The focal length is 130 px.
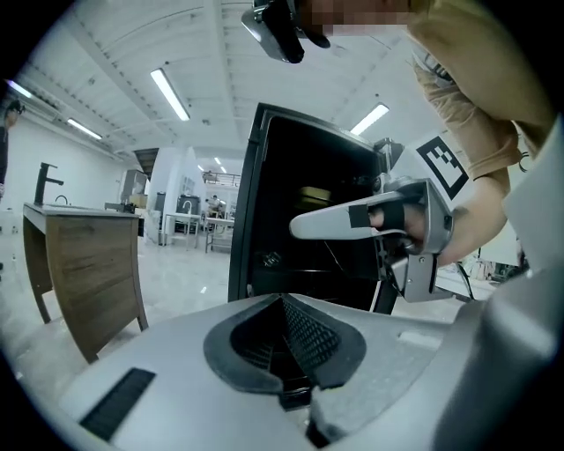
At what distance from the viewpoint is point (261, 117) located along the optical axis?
254 mm

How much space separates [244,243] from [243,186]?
0.110 m

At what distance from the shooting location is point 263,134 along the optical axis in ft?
0.829

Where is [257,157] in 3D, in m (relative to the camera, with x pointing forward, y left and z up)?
(0.252, 0.048, 0.140)

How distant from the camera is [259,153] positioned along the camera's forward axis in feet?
0.828

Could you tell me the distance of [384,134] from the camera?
230.6cm

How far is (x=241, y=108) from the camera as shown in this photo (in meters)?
2.492

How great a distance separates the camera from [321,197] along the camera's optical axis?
352mm

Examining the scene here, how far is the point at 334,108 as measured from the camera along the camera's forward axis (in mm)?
2129

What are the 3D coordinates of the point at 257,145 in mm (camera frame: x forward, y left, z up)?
(253, 49, 169)

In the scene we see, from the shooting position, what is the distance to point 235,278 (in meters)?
0.238

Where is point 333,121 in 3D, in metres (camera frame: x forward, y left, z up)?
(2.525, -1.231, 2.435)

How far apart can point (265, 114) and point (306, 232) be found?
307mm

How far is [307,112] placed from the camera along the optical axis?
7.962 feet
